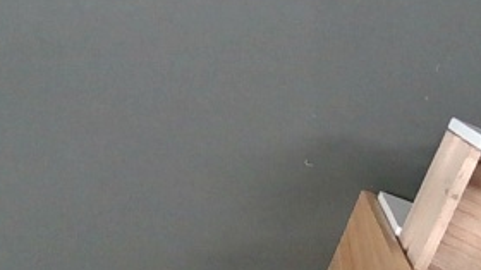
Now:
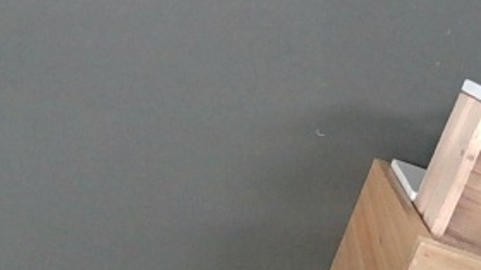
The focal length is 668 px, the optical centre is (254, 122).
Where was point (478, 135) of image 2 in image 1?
[462, 174]
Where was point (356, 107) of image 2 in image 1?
[345, 139]
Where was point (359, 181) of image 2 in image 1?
[346, 212]
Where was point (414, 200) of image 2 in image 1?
[399, 235]
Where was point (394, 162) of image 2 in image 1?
[381, 195]
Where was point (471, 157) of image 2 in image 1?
[455, 196]
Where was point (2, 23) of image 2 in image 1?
out of view
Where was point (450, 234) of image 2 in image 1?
out of view
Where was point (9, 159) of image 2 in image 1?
out of view
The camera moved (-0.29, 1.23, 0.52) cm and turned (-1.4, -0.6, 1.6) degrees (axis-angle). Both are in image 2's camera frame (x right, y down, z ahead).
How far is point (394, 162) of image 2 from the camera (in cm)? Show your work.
Same point in image 1: (381, 195)
Lens distortion: small
With the camera's turn undone = (381, 195) rotated by (1.4, 0.6, -1.6) degrees = (390, 175)
Parallax in y = 175 − 162 = 13 px
Pixels from centre = 175 − 122 = 53 px
Depth = (focal length × move down − pixels from centre × move ahead) / parallax = (668 × 1.23 − 53 × 0.52) / 13 = (821.64 − 27.56) / 13 = 794.08 / 13 = 61.1 cm
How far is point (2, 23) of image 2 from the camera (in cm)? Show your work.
Same point in image 1: out of view, so can't triangulate
Depth ≈ 61.3 cm
